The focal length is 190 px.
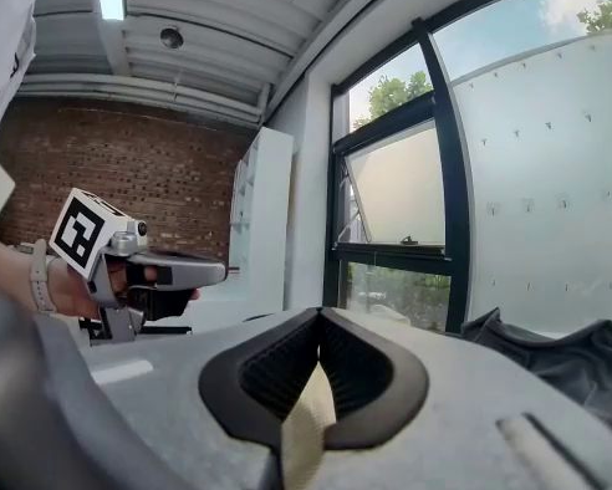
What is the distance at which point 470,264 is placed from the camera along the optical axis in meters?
0.627

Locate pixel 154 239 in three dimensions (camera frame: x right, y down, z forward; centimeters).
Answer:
(-155.8, -0.9, 168.1)

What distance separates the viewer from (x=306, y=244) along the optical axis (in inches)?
51.76

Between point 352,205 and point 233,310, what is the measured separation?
112.1cm

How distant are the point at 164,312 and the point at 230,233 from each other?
1.857 m

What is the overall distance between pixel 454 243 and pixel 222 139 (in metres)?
2.372

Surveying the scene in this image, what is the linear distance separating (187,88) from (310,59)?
1259 millimetres

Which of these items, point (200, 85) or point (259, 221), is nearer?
point (259, 221)

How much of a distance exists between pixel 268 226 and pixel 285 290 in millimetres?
485

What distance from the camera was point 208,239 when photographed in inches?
76.90

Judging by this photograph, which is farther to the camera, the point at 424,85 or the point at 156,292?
the point at 424,85

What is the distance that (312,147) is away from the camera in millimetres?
1289

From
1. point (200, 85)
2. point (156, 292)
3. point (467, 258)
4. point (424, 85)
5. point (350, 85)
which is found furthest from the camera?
point (200, 85)

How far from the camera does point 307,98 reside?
1.234 meters

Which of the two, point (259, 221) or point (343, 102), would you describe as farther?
point (343, 102)

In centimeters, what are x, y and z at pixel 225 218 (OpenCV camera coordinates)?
(-90.2, -28.2, 202.2)

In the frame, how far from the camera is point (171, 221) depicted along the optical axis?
5.738 ft

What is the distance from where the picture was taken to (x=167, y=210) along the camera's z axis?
5.638 feet

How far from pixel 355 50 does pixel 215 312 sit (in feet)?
6.800

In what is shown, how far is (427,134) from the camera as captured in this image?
827 mm

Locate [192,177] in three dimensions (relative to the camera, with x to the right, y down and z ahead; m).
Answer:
(-1.250, -0.696, 1.800)

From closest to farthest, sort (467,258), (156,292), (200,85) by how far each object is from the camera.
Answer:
(156,292)
(467,258)
(200,85)

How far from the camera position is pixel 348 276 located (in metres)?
1.430
